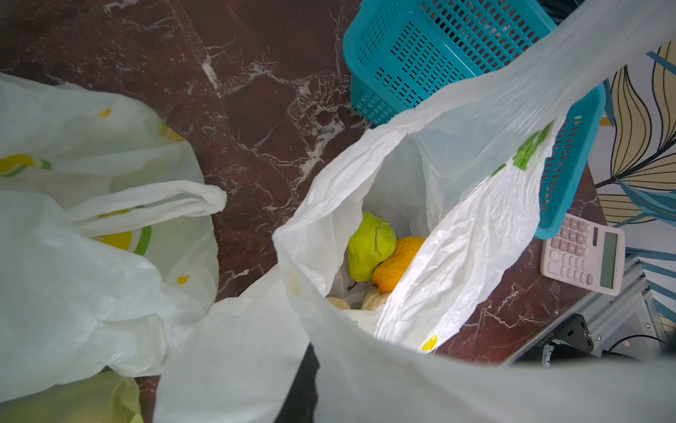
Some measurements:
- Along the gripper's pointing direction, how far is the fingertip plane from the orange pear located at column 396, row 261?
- 17.5 cm.
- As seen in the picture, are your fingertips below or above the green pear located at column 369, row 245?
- Below.
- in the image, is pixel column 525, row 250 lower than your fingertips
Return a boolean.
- False.
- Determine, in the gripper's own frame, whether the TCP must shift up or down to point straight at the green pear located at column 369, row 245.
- Down.
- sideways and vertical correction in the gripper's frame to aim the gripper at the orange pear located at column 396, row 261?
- Right 7.5 cm; down 9.9 cm.
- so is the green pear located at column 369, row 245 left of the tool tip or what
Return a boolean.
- False
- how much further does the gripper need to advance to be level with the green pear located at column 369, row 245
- 18.1 cm.
